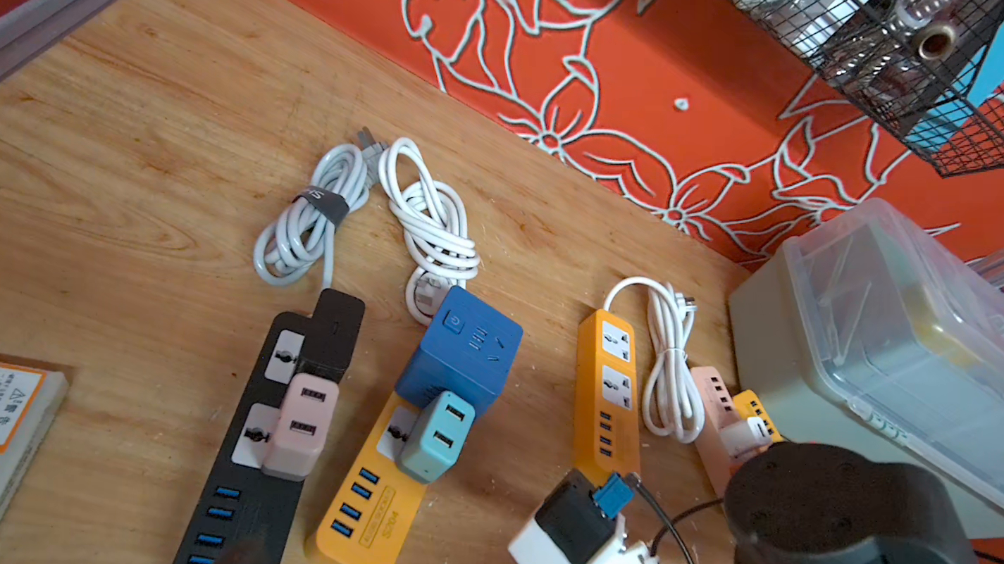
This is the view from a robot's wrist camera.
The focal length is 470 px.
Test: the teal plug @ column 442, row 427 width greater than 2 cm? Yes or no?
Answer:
Yes
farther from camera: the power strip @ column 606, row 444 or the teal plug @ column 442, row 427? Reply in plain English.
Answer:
Of the pair the power strip @ column 606, row 444 and the teal plug @ column 442, row 427, the one farther out is the power strip.
